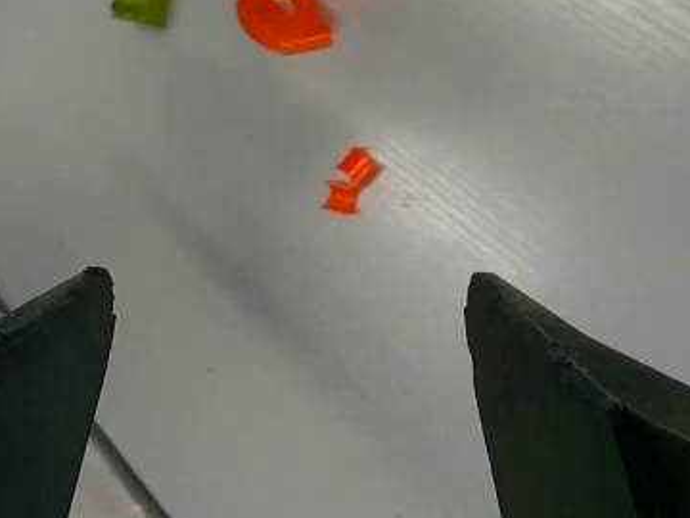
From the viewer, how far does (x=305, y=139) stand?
0.419 m

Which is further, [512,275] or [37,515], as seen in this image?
[512,275]

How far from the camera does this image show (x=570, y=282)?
349 mm

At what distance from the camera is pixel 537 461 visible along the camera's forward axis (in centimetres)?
10.4

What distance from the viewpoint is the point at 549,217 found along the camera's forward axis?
35.1 cm

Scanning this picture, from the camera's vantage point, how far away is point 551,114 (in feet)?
1.129

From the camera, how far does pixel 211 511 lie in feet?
1.607

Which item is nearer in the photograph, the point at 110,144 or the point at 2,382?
the point at 2,382

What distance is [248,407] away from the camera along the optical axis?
18.27 inches

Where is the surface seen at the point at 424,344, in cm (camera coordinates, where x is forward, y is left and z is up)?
(39.4, -4.0, -4.3)

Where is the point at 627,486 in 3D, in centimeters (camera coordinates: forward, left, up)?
(7.4, -2.7, -2.1)

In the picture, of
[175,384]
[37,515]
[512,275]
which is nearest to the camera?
[37,515]

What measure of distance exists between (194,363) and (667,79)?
32.0 cm

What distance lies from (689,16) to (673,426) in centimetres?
28.2

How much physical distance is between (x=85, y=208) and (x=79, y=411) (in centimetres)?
42.8

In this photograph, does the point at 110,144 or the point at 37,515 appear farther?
the point at 110,144

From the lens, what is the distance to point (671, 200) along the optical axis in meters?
0.321

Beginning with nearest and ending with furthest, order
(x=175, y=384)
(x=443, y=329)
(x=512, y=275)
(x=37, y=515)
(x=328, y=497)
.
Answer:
(x=37, y=515) < (x=512, y=275) < (x=443, y=329) < (x=328, y=497) < (x=175, y=384)

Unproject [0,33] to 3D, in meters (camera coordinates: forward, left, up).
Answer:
(0.565, 0.270, 0.176)

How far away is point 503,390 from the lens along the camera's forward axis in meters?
0.121

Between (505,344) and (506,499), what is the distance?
2.4 cm

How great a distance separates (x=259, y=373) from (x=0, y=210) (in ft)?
0.913

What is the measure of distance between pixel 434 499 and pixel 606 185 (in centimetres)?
18.3
